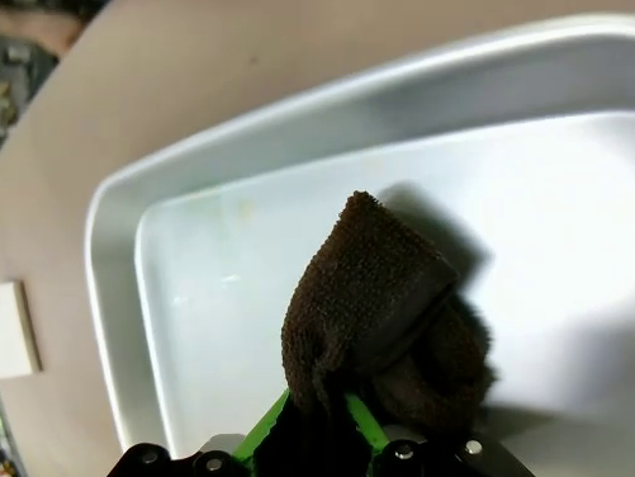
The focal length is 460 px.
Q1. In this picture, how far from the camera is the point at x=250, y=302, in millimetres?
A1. 193 millimetres

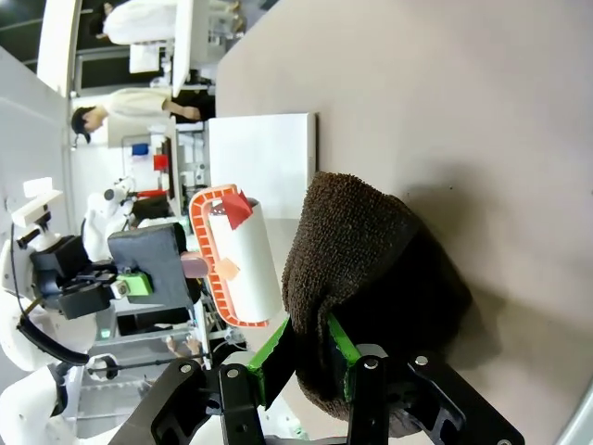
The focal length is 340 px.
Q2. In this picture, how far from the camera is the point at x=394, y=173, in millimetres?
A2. 228 millimetres

